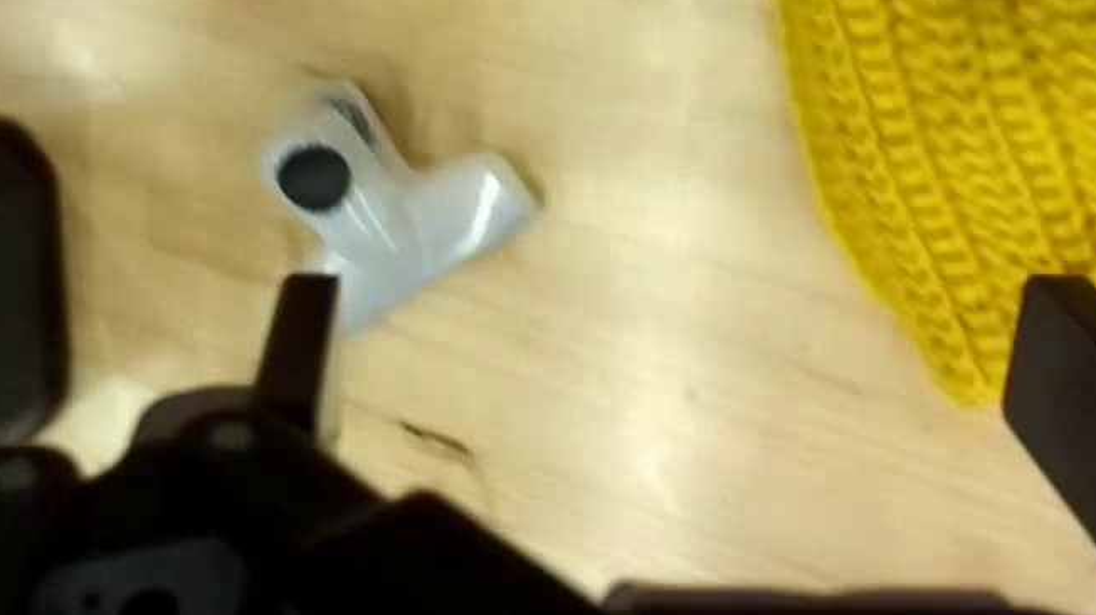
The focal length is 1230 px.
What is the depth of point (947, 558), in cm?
36.6
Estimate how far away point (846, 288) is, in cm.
36.0
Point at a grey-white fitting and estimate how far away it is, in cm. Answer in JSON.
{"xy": [407, 214], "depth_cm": 37.3}
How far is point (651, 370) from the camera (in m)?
0.387
